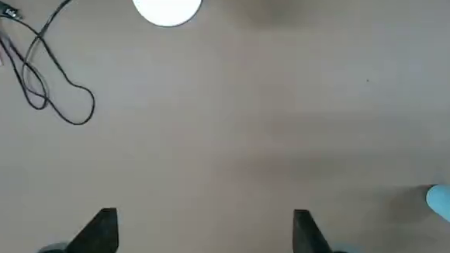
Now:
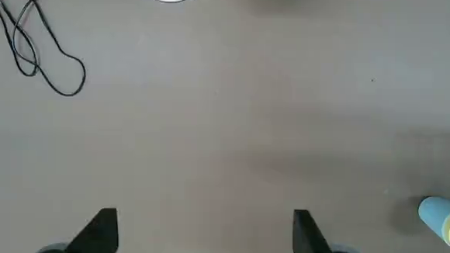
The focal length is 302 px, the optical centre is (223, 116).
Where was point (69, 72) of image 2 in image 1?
[78, 102]
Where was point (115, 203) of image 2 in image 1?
[133, 226]
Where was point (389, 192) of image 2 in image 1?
[398, 187]
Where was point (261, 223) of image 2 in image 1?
[278, 231]
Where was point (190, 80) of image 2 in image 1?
[196, 98]
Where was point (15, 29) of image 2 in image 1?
[24, 66]
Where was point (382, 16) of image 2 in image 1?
[370, 21]
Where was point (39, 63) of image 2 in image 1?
[48, 96]
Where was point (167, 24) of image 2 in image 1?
[170, 47]
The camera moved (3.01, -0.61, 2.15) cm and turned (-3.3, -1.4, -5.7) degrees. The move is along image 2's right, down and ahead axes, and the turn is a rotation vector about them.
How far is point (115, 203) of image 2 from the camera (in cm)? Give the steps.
Same point in image 1: (133, 226)
Lens distortion: small
With the camera's turn undone = (133, 226) rotated by (3.3, 1.4, 5.7) degrees = (133, 197)
Shift in x = 133 - 115 = 18 px
Pixels from centre = 133 - 223 = -90 px
Depth = (focal length * move right - pixels from centre * move ahead) / shift = (302 * 3.01 - (-90) * 2.15) / 18 = (909.02 - (-193.5)) / 18 = 1102.52 / 18 = 61.3 cm
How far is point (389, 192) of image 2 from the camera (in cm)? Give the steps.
Same point in image 1: (398, 187)
Lens distortion: small
With the camera's turn undone = (398, 187) rotated by (3.3, 1.4, 5.7) degrees = (398, 187)
Shift in x = 398 - 389 = 9 px, too small to triangulate
Depth ~ 59.7 cm
